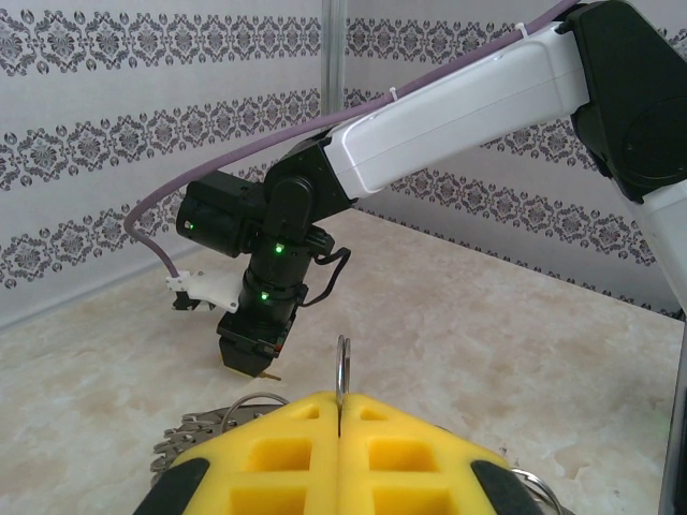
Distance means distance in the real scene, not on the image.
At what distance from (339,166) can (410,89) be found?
76 mm

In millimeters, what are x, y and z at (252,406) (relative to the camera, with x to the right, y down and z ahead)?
(-90, 156, 452)

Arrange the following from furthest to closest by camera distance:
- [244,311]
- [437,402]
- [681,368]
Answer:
1. [681,368]
2. [437,402]
3. [244,311]

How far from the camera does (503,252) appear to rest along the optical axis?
82.7 cm

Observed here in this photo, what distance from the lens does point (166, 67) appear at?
65.5 cm

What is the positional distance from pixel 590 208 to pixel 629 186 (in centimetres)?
48.1

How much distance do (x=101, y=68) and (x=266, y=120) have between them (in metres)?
0.320

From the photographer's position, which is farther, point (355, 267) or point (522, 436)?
point (355, 267)

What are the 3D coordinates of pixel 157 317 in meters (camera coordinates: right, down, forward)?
(-0.253, 0.079, 0.594)

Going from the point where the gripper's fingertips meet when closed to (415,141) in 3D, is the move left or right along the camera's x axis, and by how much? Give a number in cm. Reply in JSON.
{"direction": "right", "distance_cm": 5.7}

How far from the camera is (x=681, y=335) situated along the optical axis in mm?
583

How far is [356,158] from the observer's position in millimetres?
320

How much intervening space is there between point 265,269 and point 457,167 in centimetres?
56.5

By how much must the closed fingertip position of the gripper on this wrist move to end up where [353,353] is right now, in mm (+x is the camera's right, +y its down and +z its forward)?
(21, 84, 447)

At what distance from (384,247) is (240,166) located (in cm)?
32.4

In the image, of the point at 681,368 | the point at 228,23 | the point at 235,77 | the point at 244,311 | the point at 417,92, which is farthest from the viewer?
the point at 235,77

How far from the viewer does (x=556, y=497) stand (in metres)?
0.379

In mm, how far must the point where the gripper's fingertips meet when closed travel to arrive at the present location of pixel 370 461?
23

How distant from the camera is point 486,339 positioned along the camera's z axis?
567 mm

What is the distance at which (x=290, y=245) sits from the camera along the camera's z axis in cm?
37.4

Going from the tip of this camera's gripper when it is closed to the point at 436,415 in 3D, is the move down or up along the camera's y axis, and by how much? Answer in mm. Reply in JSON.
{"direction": "down", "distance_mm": 134}

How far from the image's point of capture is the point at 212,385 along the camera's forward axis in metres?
0.487

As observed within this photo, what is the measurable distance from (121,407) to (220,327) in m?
0.152

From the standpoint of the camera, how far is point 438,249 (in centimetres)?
78.9

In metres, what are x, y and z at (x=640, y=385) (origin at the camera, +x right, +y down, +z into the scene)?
(0.364, 0.149, 0.500)

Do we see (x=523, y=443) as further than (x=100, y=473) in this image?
Yes

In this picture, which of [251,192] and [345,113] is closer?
[345,113]
